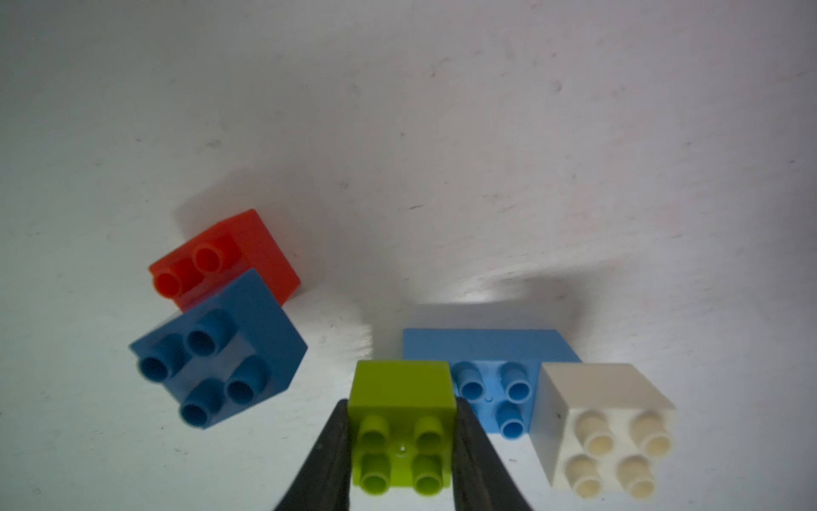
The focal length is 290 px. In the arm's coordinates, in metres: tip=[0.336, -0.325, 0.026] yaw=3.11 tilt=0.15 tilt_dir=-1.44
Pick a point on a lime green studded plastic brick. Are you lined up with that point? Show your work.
Lime green studded plastic brick: at (402, 388)
Spot straight below the gripper: (405, 414)
Gap right in the image: about 0.000 m
Gap up in the image: about 0.014 m
Image right, in the arm's axes = (cos(yaw), sin(yaw)) = (cos(3.11), sin(3.11)) = (-1.000, 0.032)
Image up, in the arm's axes = (-sin(yaw), cos(yaw)) = (-0.032, -1.000)
Move = gap right * image right + gap up * image up = 0.000 * (-1.000, 0.032) + 0.014 * (-0.032, -1.000) = (0.000, -0.014) m
Goal = tip + move = (0.336, -0.325) + (0.000, -0.014) = (0.336, -0.339) m
Distance to move = sqrt(0.000^2 + (-0.014)^2) = 0.014 m
Lined up (within 0.02 m)? 0.014 < 0.02, so yes
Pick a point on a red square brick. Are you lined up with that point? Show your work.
Red square brick: at (254, 248)
Spot straight below the gripper: (405, 414)
Gap right in the image: about -0.047 m
Gap up in the image: about 0.052 m
Image right, in the arm's axes = (cos(yaw), sin(yaw)) = (cos(3.11), sin(3.11)) = (-1.000, 0.032)
Image up, in the arm's axes = (-sin(yaw), cos(yaw)) = (-0.032, -1.000)
Move = gap right * image right + gap up * image up = -0.047 * (-1.000, 0.032) + 0.052 * (-0.032, -1.000) = (0.045, -0.054) m
Goal = tip + move = (0.336, -0.325) + (0.045, -0.054) = (0.381, -0.379) m
Distance to move = sqrt(0.045^2 + (-0.054)^2) = 0.070 m
Lined up (within 0.02 m)? 0.070 >= 0.02, so no
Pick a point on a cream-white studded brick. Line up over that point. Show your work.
Cream-white studded brick: at (606, 424)
Spot straight below the gripper: (405, 414)
Gap right in the image: about 0.056 m
Gap up in the image: about 0.011 m, ignoring height (the point only appears below the landing spot because of the viewpoint)
Image right, in the arm's axes = (cos(yaw), sin(yaw)) = (cos(3.11), sin(3.11)) = (-1.000, 0.032)
Image up, in the arm's axes = (-sin(yaw), cos(yaw)) = (-0.032, -1.000)
Move = gap right * image right + gap up * image up = 0.056 * (-1.000, 0.032) + 0.011 * (-0.032, -1.000) = (-0.056, -0.009) m
Goal = tip + move = (0.336, -0.325) + (-0.056, -0.009) = (0.280, -0.334) m
Distance to move = sqrt((-0.056)^2 + (-0.009)^2) = 0.057 m
Lined up before moving (within 0.02 m)? 0.057 >= 0.02, so no
